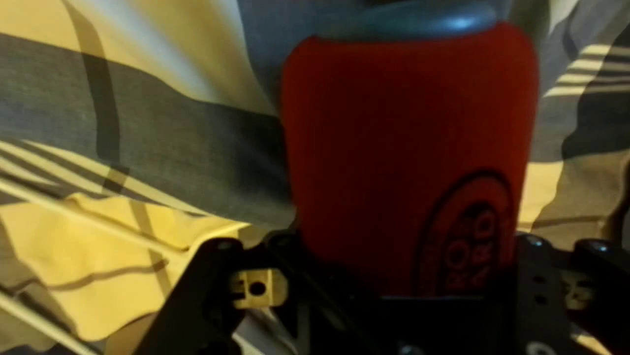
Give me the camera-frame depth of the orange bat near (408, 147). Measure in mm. 92 mm
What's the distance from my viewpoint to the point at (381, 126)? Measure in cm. 9.2 cm
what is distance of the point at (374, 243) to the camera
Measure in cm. 10.3 cm
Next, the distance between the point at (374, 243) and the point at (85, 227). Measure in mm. 221 mm
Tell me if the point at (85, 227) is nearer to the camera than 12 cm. no
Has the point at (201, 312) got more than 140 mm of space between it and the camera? no
